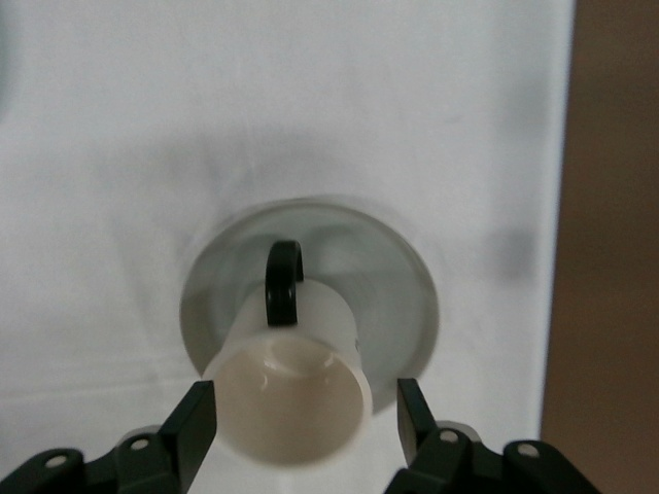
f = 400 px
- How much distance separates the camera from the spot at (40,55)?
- 22.7 cm
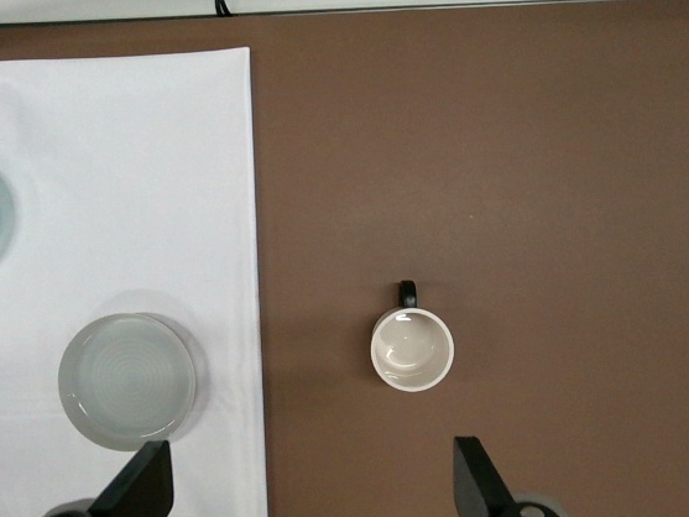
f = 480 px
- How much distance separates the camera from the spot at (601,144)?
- 61.5 cm
